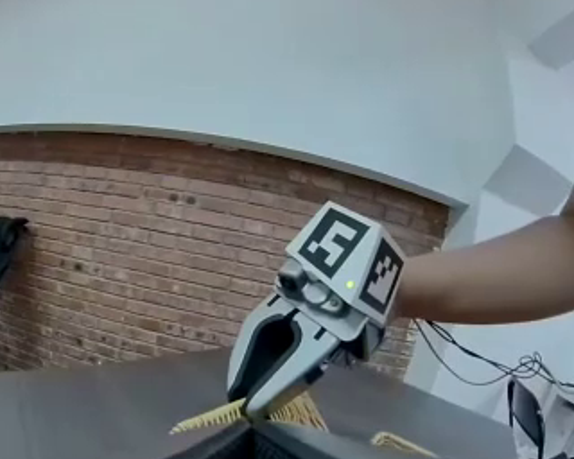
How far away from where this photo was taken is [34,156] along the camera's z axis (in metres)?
1.00

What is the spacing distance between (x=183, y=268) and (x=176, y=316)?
0.701ft

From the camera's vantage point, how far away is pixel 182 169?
1.08 metres

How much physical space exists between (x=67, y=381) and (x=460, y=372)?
123.8cm

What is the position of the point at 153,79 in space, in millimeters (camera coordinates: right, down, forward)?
(-495, -608, 950)

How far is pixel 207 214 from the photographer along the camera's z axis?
1.08 m

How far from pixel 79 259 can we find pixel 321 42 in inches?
54.25

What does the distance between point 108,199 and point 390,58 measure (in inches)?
52.05

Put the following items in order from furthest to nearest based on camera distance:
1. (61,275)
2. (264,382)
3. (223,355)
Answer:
(61,275) → (223,355) → (264,382)

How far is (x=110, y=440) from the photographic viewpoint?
0.877ft

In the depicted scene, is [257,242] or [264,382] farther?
[257,242]

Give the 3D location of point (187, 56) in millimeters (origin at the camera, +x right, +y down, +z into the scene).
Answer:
(-364, -699, 971)

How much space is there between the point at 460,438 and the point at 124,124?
1.43 meters

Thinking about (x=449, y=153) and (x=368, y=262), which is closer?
(x=368, y=262)

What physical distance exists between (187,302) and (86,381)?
2.175 ft

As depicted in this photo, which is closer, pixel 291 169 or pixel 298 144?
pixel 298 144

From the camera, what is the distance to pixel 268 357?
0.24 m

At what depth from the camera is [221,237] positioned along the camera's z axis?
3.552 feet

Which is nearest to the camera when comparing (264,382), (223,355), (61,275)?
(264,382)

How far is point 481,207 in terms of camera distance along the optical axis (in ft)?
3.29

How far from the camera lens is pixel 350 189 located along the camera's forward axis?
1154mm

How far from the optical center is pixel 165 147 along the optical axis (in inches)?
42.55

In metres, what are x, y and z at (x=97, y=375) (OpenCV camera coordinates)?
(-0.386, 0.290, 0.417)
